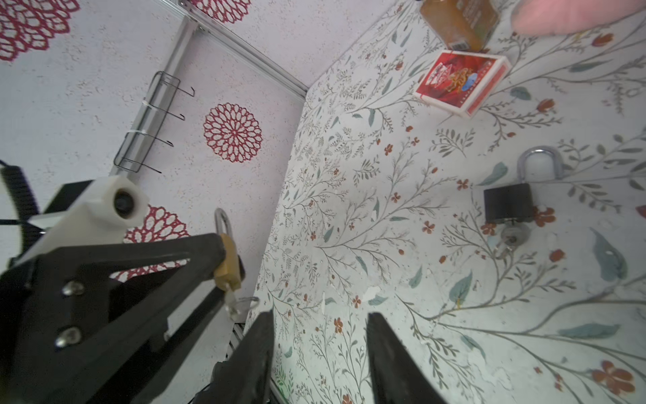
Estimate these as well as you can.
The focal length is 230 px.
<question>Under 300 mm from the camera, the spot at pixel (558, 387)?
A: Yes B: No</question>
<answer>A</answer>
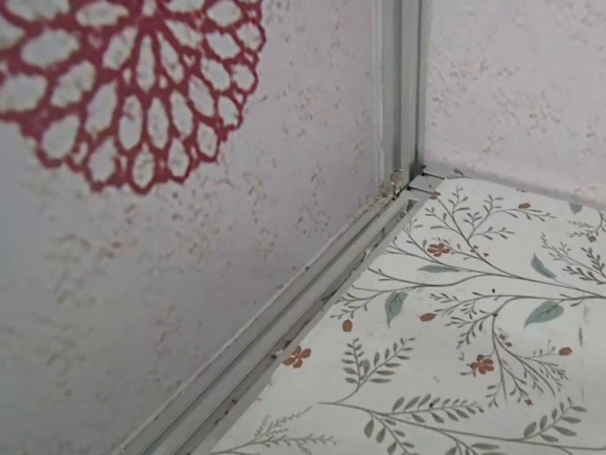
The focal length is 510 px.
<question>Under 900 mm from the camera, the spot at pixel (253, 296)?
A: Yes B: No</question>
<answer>A</answer>
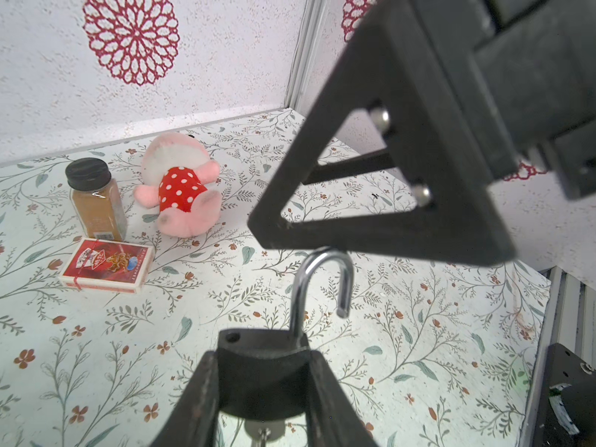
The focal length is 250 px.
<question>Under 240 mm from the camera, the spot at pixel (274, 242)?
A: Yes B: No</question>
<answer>A</answer>
